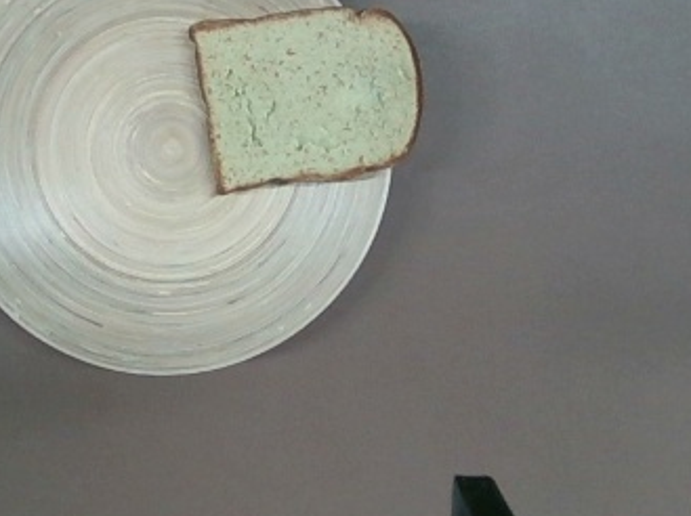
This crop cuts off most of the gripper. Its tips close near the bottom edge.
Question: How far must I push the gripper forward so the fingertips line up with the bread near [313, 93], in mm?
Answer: 364 millimetres.

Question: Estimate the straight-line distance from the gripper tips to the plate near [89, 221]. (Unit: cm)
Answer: Around 41.7 centimetres, I'd say.

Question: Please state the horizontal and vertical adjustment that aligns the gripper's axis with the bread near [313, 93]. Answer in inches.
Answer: Move the gripper 1.6 inches to the right and 3.6 inches up.

